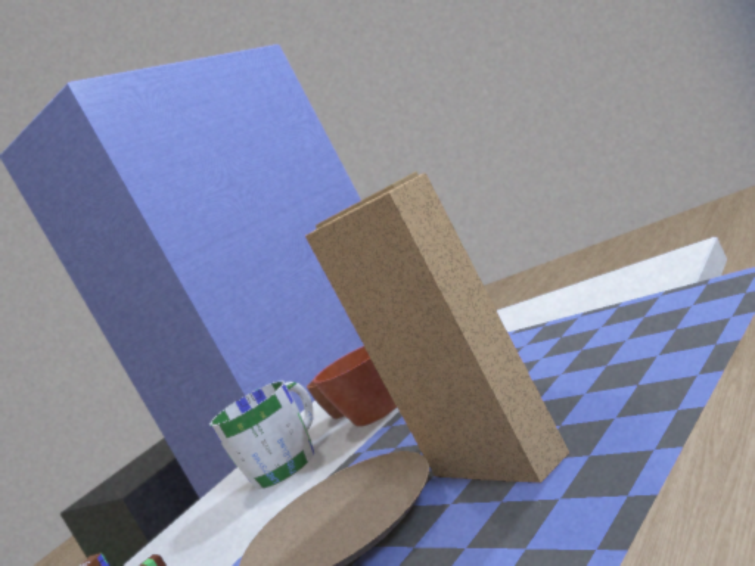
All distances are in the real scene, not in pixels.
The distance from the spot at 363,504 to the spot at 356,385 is 18.7 cm.
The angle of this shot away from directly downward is 84°.
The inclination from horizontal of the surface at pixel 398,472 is 28°.
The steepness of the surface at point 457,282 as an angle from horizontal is 90°.
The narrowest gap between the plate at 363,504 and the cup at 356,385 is 13.3 cm.
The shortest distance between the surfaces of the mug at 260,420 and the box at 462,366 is 21.0 cm.
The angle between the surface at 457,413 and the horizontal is 90°.
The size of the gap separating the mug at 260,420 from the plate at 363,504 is 11.7 cm.
